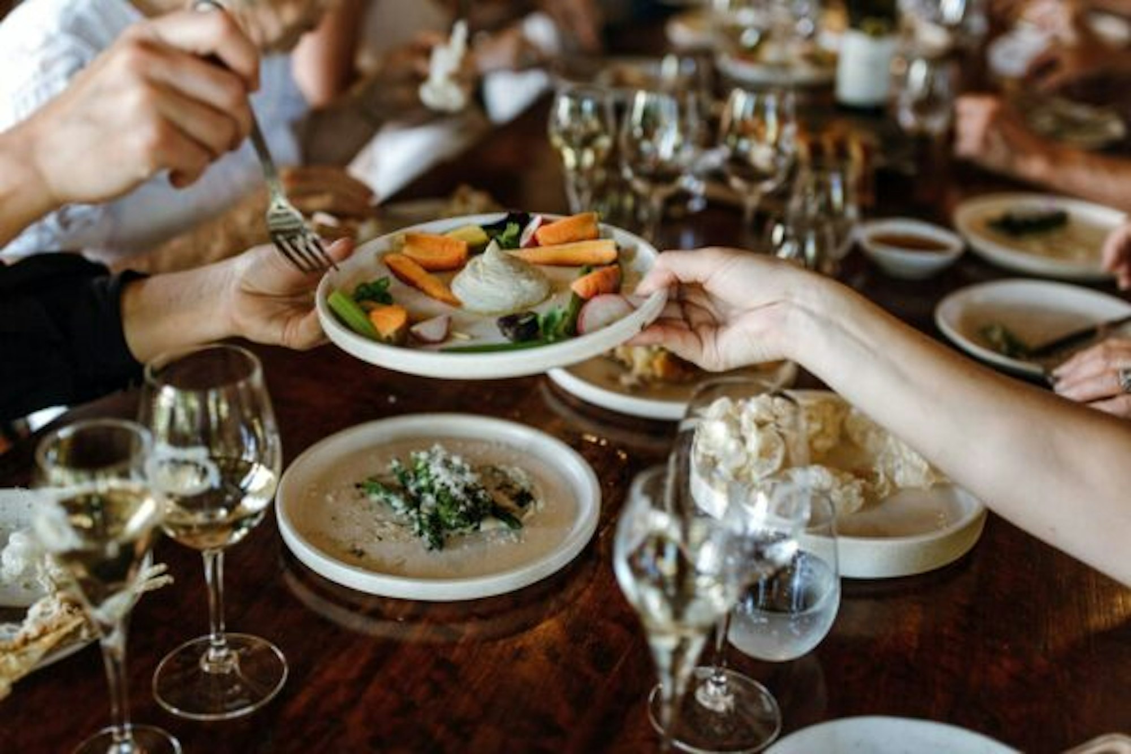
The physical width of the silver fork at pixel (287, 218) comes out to 1.0 inches.
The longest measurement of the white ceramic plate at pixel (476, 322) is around 8.4 inches.
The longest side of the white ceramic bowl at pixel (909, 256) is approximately 3.7 inches.
